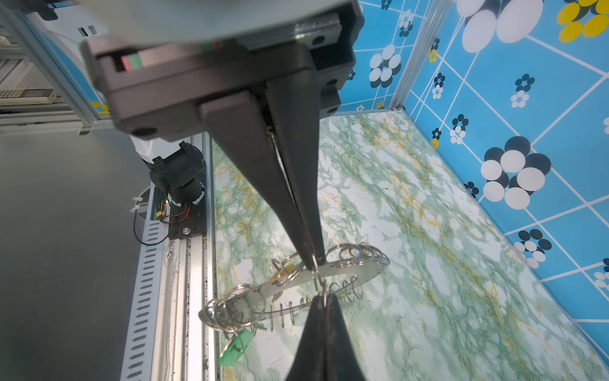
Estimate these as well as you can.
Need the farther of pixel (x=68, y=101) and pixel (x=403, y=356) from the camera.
Pixel (x=68, y=101).
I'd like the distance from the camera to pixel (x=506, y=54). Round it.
54 centimeters.
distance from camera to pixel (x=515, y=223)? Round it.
57 centimeters.
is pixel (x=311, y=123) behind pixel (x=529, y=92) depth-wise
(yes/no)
No.
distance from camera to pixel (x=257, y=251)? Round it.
45 centimeters.
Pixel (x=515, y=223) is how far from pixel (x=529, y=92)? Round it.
31 centimeters.
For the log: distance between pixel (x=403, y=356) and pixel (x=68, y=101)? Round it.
93 centimeters.
